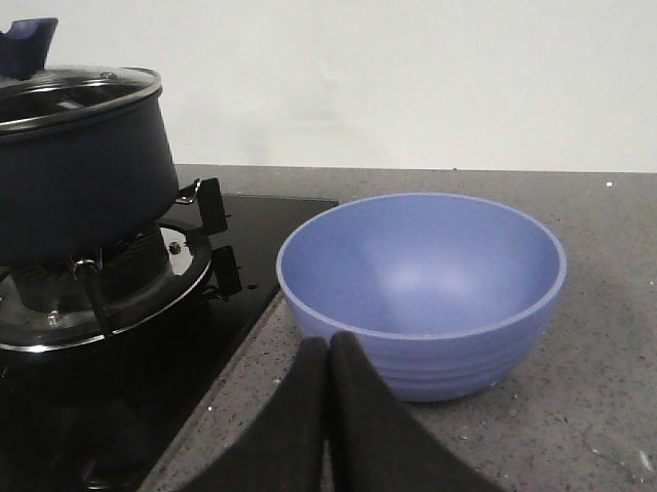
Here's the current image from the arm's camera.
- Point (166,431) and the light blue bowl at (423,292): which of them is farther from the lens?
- the light blue bowl at (423,292)
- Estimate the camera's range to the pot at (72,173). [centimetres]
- 29.5 centimetres
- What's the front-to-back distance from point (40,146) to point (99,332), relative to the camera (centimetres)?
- 5.3 centimetres
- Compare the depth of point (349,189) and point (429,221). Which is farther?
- point (349,189)
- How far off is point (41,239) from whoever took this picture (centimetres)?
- 30.2 centimetres
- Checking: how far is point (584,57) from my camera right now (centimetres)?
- 47.6 centimetres
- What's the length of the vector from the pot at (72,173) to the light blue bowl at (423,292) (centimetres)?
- 22.7 centimetres
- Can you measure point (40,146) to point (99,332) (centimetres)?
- 12.6 centimetres
